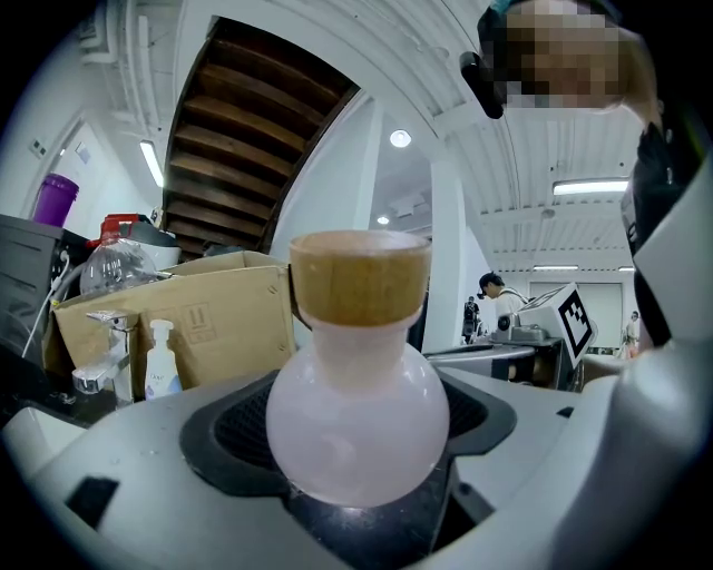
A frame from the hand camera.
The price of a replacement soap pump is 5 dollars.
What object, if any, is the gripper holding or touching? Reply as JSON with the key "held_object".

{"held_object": "round translucent bottle with a wooden-looking top"}

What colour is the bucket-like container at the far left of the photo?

Purple.

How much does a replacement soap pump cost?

A replacement soap pump costs 5 dollars.

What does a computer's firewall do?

A firewall monitors network traffic and blocks connections that its rules don't allow.

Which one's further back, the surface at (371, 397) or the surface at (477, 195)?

the surface at (477, 195)

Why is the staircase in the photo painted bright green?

It isn't green; it's dark brown.

